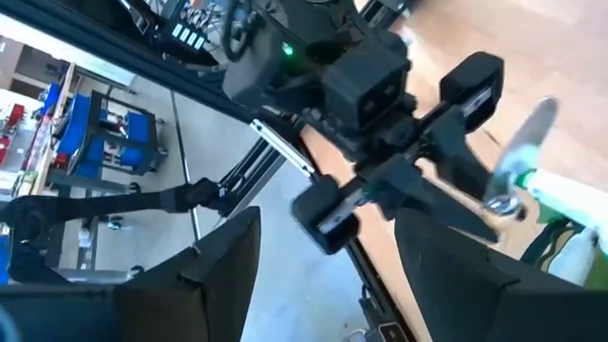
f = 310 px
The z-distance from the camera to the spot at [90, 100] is 3.50 meters.
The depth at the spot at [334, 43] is 0.26 meters.
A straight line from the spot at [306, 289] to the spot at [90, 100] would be 3.41 meters long.
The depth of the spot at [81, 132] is 3.21 meters.
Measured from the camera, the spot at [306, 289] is 1.61 meters away.
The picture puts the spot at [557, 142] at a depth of 0.34 meters.
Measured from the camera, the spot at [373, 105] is 0.20 meters away.
